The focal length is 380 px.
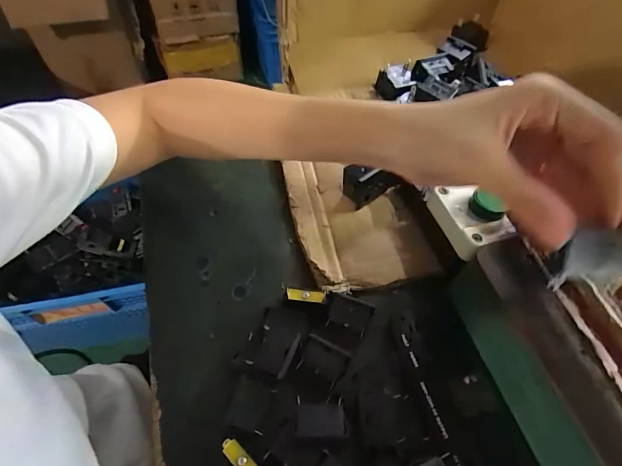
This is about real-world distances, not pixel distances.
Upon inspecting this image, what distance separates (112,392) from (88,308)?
49.0 centimetres

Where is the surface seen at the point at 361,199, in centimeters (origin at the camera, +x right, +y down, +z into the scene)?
(4.8, -3.2, 35.6)

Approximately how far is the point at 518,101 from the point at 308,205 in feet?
0.688

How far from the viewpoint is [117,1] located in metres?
1.176

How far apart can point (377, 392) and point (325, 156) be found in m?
0.169

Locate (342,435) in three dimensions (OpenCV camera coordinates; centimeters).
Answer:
(2.0, 12.8, 23.7)

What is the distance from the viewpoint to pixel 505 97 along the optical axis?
0.184 m

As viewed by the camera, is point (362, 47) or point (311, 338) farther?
point (362, 47)

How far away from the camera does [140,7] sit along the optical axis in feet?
3.918

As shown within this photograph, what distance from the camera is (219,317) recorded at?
0.300 metres

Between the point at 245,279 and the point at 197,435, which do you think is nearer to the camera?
the point at 197,435

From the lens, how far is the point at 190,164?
363 millimetres

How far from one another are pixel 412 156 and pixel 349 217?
0.152m

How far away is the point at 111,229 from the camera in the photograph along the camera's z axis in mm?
960

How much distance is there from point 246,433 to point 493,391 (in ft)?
0.599

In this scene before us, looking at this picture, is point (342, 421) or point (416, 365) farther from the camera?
point (416, 365)

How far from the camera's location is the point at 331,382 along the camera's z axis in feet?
0.902

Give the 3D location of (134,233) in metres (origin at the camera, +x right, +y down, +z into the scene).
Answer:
(-0.443, 0.002, 0.941)

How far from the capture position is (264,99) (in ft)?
0.872

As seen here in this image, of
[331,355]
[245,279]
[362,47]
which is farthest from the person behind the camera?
[362,47]

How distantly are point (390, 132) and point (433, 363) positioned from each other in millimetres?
176

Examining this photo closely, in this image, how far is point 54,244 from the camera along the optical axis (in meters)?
0.897

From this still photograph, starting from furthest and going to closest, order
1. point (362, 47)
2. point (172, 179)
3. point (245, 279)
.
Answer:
point (362, 47)
point (172, 179)
point (245, 279)
